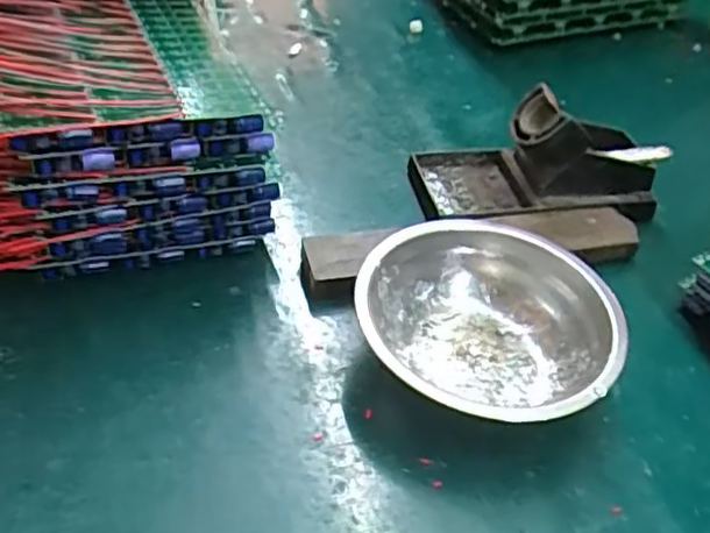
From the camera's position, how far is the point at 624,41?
67.8 centimetres

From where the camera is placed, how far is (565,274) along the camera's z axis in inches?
15.08

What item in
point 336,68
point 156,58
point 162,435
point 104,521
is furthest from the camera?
point 336,68

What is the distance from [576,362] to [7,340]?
281 millimetres

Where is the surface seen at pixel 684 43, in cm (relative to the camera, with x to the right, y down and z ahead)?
(30.8, -20.8, 68.8)

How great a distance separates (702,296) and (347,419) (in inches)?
8.13

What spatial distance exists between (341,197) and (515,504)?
0.223m

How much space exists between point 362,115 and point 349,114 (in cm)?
1.1

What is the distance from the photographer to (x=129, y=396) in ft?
1.127

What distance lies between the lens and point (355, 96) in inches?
21.90

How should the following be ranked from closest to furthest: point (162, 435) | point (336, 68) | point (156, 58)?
point (162, 435), point (156, 58), point (336, 68)

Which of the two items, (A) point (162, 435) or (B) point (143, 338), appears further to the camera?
(B) point (143, 338)

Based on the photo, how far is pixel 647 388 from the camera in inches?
14.84

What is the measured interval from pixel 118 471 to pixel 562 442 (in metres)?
0.202

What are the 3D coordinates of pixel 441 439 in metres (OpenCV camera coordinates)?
(0.040, 0.080, 0.339)

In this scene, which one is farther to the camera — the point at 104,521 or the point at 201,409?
the point at 201,409

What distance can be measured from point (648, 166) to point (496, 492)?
9.77 inches

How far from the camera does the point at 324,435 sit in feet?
1.108

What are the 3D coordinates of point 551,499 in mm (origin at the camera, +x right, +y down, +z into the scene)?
(87, 103, 325)

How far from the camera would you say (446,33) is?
2.175 feet

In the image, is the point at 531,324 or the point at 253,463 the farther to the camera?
the point at 531,324

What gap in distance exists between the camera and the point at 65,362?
357mm

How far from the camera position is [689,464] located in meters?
0.347
